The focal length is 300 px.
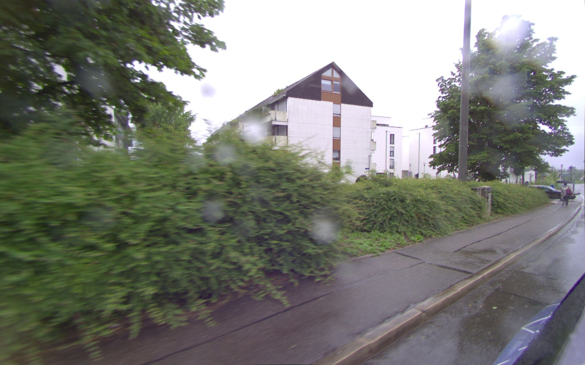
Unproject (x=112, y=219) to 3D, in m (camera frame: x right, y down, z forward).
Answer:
(-1.67, 0.37, 2.87)

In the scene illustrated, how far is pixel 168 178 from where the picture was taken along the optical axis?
323 cm

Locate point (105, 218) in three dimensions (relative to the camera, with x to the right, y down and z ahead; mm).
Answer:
(-1699, 355, 2814)

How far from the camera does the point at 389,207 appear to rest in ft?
23.9

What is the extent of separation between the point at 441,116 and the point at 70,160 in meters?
29.3

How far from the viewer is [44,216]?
2.43 m

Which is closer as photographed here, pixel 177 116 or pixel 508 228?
pixel 508 228

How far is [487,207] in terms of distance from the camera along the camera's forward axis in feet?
34.2

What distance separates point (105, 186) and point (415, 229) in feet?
21.5

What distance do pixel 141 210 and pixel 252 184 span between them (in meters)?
1.32

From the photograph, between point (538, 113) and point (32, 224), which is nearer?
point (32, 224)

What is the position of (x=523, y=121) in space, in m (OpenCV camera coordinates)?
(15.99, -3.80, 20.60)

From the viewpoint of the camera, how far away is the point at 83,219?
268 centimetres

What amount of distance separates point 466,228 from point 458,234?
1.11 metres

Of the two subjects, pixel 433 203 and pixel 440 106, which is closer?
pixel 433 203

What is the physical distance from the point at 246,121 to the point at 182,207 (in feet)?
135

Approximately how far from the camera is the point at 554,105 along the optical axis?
21.9 m

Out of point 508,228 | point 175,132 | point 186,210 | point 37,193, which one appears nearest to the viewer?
point 37,193

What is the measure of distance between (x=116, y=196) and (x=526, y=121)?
94.9 ft

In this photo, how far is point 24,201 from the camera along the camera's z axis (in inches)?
92.0

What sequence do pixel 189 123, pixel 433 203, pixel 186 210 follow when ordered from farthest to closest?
pixel 189 123
pixel 433 203
pixel 186 210

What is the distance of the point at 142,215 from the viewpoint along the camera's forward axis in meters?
2.85

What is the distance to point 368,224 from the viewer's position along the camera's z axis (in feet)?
23.6
